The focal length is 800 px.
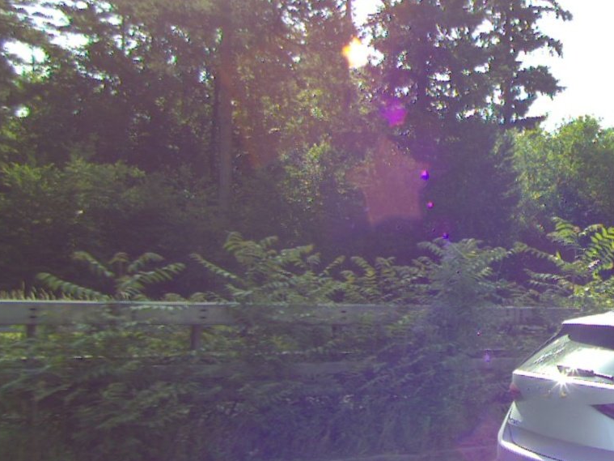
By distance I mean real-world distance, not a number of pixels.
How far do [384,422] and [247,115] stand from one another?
46.0 m

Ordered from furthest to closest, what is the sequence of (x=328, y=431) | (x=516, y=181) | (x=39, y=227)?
1. (x=516, y=181)
2. (x=39, y=227)
3. (x=328, y=431)

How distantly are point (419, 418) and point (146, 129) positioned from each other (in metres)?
59.9

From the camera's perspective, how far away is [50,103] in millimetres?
45954

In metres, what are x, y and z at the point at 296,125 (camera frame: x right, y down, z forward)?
(-0.35, -4.88, 40.53)

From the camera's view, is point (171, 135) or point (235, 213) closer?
point (235, 213)

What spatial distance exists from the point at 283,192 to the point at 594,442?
30713mm

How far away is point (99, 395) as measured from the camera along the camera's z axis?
656cm

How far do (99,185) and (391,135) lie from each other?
12341mm

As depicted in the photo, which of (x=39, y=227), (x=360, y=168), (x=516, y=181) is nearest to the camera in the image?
(x=39, y=227)

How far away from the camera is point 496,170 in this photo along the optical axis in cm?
3548

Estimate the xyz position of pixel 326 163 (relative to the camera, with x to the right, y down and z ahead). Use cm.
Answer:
(94, -269, 3425)

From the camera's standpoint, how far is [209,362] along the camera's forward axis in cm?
688

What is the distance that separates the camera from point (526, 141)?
41860mm

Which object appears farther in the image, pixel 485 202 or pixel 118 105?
pixel 118 105

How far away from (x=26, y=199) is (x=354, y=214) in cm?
1209

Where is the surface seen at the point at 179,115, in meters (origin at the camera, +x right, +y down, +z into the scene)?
(-7.67, -6.85, 53.43)

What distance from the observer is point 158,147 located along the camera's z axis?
48.8 m

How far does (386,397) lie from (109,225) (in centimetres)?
3247

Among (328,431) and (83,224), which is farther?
(83,224)

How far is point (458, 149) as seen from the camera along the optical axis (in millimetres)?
37995

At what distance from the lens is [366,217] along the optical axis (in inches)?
1349

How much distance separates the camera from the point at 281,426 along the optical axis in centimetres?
311
